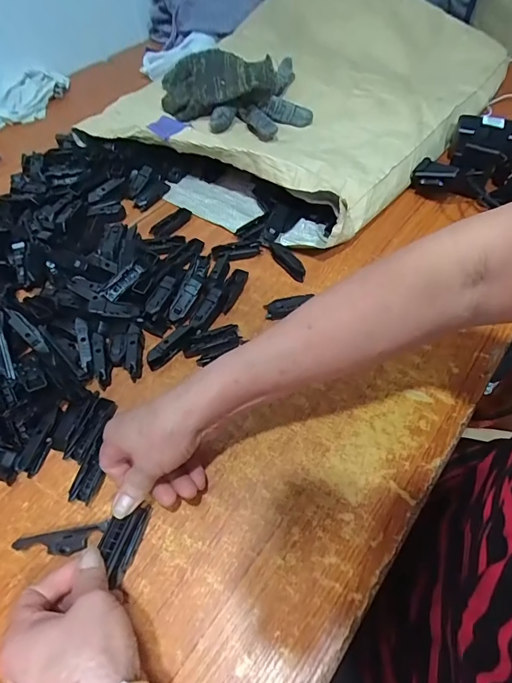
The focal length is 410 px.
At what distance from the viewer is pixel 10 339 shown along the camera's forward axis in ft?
1.52

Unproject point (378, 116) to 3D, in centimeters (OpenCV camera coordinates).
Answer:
(18.7, -34.4, 62.1)

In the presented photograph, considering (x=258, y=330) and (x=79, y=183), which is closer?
(x=258, y=330)

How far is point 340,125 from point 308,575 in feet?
2.03

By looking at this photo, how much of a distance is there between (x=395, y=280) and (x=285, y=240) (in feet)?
0.95

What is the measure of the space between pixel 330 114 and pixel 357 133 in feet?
0.21

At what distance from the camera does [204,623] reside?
12.49 inches

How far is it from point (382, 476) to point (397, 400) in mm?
82

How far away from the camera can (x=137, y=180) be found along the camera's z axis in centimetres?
62.3

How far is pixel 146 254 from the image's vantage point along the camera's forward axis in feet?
1.68

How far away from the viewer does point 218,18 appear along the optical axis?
879 mm

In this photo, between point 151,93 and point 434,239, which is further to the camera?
point 151,93

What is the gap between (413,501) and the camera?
361 mm

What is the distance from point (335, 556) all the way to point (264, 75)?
2.059 feet

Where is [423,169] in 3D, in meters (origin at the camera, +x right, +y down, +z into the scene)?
(0.237, -0.244, 0.575)

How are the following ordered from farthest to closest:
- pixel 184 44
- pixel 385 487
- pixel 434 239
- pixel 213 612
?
pixel 184 44 > pixel 385 487 > pixel 213 612 > pixel 434 239

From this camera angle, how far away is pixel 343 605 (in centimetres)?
31.9

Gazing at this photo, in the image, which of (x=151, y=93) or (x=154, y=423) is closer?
(x=154, y=423)

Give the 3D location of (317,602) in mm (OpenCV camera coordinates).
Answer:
(48, 206, 321)

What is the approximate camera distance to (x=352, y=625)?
1.023 ft

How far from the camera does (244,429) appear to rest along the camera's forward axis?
408 mm

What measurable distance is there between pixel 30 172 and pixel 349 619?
2.389 feet

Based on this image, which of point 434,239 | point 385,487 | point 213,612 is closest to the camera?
point 434,239
